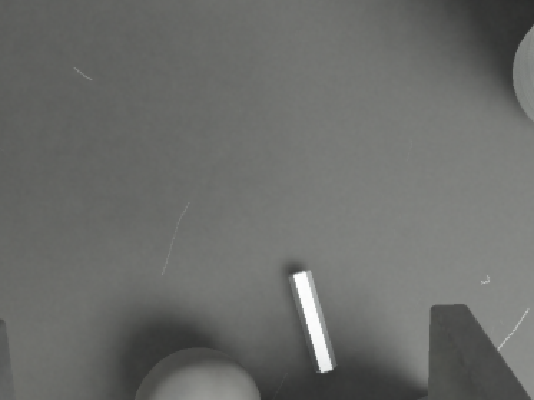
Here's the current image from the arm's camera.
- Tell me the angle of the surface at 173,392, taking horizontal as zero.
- 37 deg
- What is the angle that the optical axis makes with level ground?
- 88 deg
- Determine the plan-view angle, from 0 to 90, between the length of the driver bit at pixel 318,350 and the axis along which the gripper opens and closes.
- 76 deg
